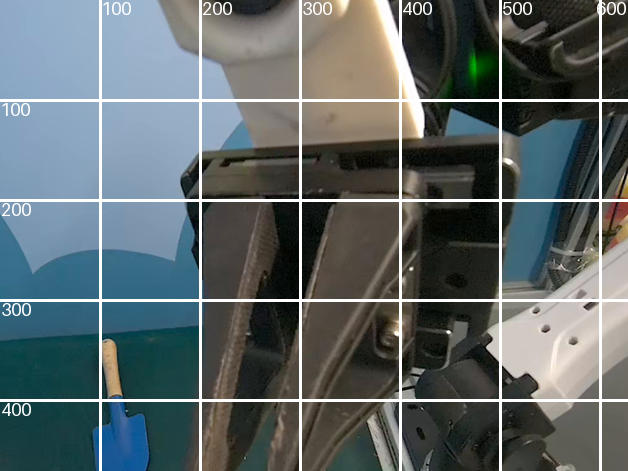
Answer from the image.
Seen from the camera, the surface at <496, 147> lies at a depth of 131 mm.
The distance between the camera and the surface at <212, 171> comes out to 140 mm.
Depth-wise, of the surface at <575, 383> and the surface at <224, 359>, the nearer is the surface at <224, 359>.
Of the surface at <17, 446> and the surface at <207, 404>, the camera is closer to the surface at <207, 404>.
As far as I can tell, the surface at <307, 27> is 95 mm from the camera.
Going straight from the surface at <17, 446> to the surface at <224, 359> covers 470 mm.
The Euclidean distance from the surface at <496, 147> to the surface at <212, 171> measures 78 mm.
